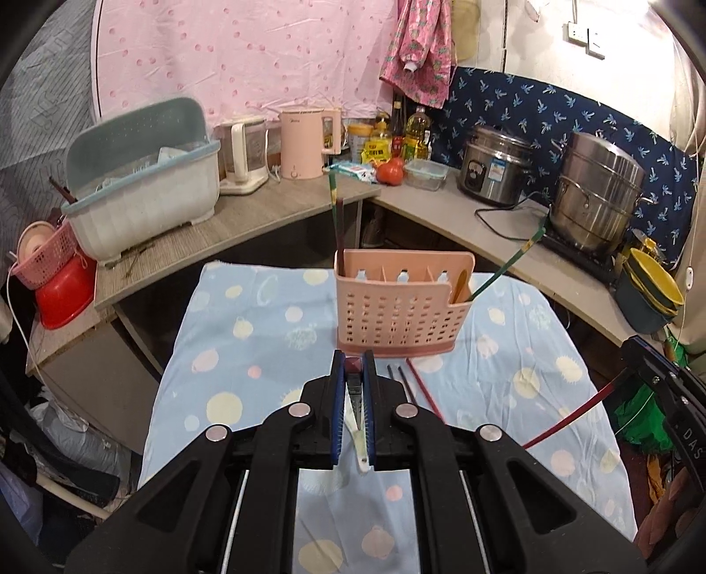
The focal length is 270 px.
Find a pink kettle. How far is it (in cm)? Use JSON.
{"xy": [304, 141], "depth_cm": 74.2}
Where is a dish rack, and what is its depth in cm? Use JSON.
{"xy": [141, 185], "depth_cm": 39.9}
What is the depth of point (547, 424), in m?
0.286
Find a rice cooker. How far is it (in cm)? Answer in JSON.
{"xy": [494, 167], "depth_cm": 74.1}
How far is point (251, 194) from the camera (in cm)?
71.4
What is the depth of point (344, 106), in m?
0.972
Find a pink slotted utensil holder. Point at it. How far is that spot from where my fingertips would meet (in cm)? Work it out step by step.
Where the fingertips would meet: pixel (353, 357), depth: about 13.1 cm
Pink slotted utensil holder: pixel (397, 309), depth: about 33.5 cm
Ahead = object depth - fingertip depth = 33.5 - 13.1 = 20.4 cm
Right of the fingertips: about 5.5 cm
Down from the fingertips: about -0.7 cm
Straight-line distance = sqrt(ahead^2 + right^2 + down^2) = sqrt(20.4^2 + 5.5^2 + (-0.7)^2) = 21.1 cm
